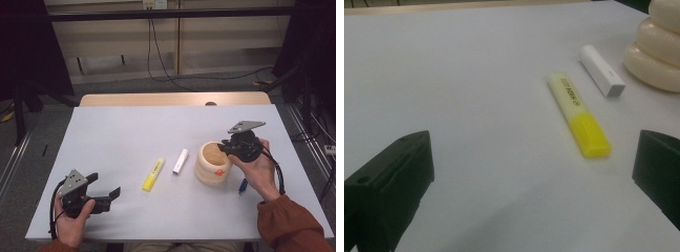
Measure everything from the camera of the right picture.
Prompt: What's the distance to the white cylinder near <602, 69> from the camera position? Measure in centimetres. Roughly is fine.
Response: 27

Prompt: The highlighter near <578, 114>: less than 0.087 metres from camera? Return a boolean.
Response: False

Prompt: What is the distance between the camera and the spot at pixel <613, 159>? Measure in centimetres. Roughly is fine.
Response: 19

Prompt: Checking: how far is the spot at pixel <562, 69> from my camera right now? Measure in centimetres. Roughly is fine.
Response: 30

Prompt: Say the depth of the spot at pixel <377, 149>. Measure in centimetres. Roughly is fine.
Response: 17

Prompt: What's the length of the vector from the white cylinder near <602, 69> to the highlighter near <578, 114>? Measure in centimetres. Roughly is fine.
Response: 9

